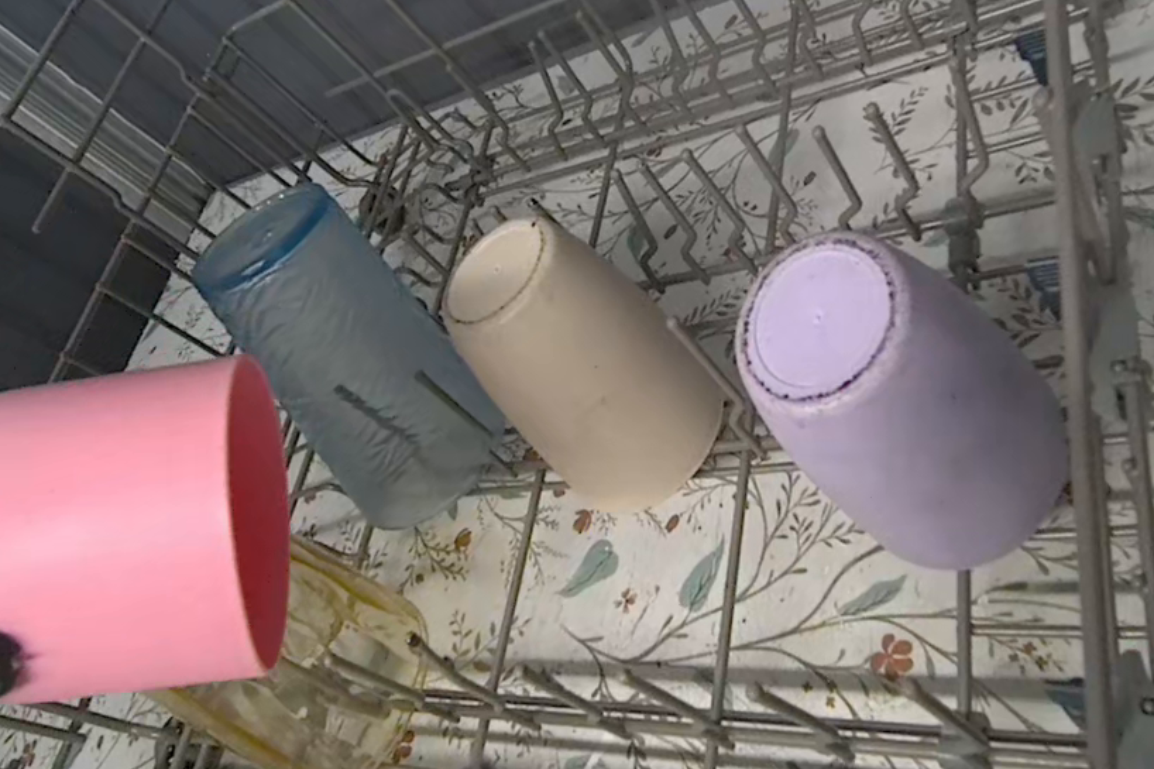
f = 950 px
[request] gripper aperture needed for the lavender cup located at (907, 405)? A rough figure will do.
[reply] 6 cm.
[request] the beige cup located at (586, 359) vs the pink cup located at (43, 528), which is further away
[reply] The beige cup.
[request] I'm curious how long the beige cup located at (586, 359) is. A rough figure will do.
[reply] 12 cm.
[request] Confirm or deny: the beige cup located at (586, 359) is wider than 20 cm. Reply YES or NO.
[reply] NO.
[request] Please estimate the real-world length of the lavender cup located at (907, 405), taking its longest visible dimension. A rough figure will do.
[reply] 12 cm.
